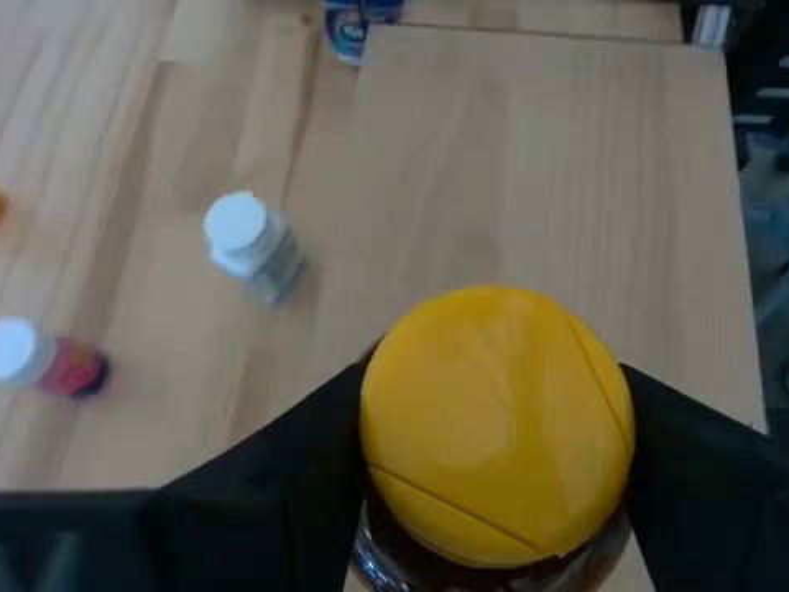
Question: Across the image, toward the yellow cap located at x=497, y=420, which way does the small white bottle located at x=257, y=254 need to go? Left or right?
(A) left
(B) right
Answer: (B) right

Question: To put the small white bottle where the white cap located at x=15, y=351 is, should it go right or left in the photo?
(A) left
(B) right
Answer: (A) left

Question: For grasp planning: is the width of the small white bottle less than 0.03 m?
(A) No
(B) Yes
Answer: (A) No

Question: To head to the small white bottle, should the yellow cap located at x=497, y=420 move down or up in the image?
(A) down
(B) up
Answer: (B) up

Question: Considering only width, is the yellow cap located at x=497, y=420 narrow enough to pass between fingers opened to 0.02 m?
(A) Yes
(B) No
Answer: (B) No

